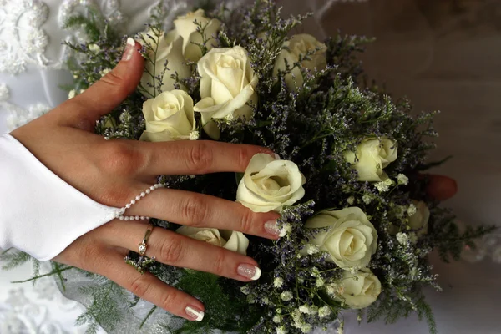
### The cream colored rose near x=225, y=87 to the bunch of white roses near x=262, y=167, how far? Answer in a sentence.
The Euclidean distance from the cream colored rose near x=225, y=87 to the bunch of white roses near x=262, y=167 measures 0.052 metres.

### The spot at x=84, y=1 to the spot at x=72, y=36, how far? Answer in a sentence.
The Euclidean distance from the spot at x=84, y=1 to the spot at x=72, y=36 measures 0.025 metres.

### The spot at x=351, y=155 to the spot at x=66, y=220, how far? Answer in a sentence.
The Euclidean distance from the spot at x=351, y=155 to the spot at x=66, y=220 measures 0.166 metres.

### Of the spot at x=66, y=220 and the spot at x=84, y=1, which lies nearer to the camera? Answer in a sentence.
Between the spot at x=66, y=220 and the spot at x=84, y=1, the one that comes first in depth is the spot at x=66, y=220.

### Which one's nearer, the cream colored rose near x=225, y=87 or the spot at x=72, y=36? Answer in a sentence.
Of the cream colored rose near x=225, y=87 and the spot at x=72, y=36, the camera is closer to the cream colored rose near x=225, y=87.

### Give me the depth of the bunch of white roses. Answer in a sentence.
The bunch of white roses lies at roughly 0.356 metres from the camera.

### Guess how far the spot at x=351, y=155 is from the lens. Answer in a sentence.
The z-distance from the camera to the spot at x=351, y=155 is 0.384 metres.

